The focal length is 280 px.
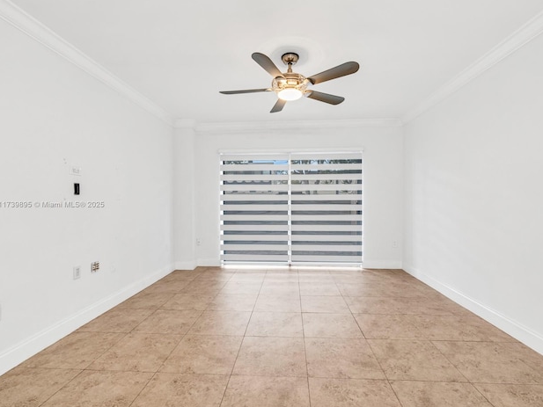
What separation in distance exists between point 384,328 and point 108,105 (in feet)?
12.6

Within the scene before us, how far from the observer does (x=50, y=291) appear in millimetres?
2430

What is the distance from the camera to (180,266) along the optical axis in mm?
5026

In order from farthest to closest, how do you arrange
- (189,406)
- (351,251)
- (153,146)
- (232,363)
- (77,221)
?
(351,251)
(153,146)
(77,221)
(232,363)
(189,406)

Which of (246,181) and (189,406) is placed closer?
(189,406)

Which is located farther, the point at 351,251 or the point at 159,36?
the point at 351,251

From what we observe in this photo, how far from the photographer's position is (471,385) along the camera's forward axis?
6.12 feet

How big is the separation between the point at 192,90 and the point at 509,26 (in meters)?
3.29

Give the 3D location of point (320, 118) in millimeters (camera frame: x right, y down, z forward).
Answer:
(855, -1480, 4846)

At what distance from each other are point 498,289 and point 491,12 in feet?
7.96

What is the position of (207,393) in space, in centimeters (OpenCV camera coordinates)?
(-41, 122, 179)

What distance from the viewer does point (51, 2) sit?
2.04 m

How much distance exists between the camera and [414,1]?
2.03m

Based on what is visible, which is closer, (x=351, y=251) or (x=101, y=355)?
(x=101, y=355)

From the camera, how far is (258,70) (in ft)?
10.0

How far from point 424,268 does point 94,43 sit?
4908 mm

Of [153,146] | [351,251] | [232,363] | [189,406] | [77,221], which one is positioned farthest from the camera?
[351,251]

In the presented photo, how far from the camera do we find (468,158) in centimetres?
315

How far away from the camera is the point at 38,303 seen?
231 cm

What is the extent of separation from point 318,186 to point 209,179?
2.03 meters

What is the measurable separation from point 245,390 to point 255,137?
4.19 metres

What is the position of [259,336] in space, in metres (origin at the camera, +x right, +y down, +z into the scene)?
(-0.11, 1.22, 2.56)

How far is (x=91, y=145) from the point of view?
2.96m
